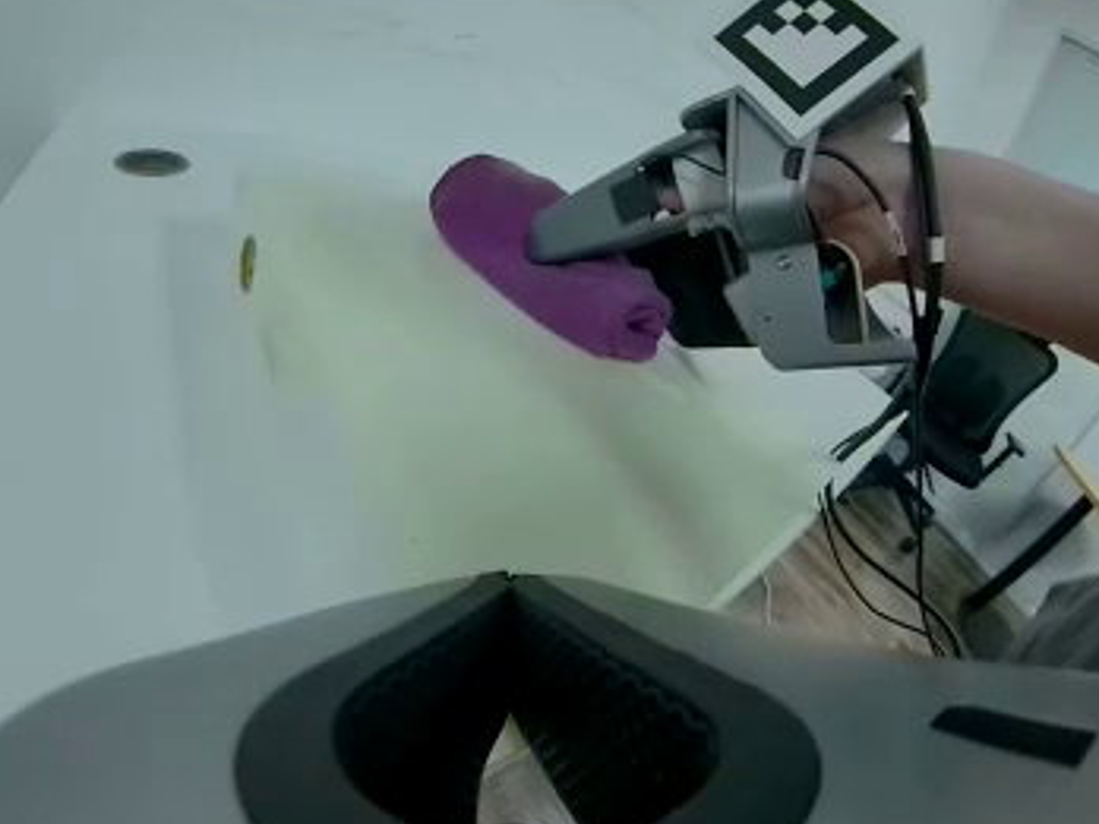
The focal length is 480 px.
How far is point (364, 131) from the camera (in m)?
0.565
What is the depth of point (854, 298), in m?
0.168
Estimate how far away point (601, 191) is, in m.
0.211
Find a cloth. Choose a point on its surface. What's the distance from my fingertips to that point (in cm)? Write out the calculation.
Where the fingertips would meet: pixel (537, 571), depth ≈ 11.0 cm
Cloth: pixel (607, 307), depth ≈ 22.6 cm
Forward = object depth - fingertip depth = 22.6 - 11.0 = 11.6 cm
Right of the fingertips ≈ 4.2 cm
Down from the fingertips ≈ -7.5 cm
Total distance = sqrt(forward^2 + right^2 + down^2) = sqrt(11.6^2 + 4.2^2 + (-7.5)^2) = 14.4 cm
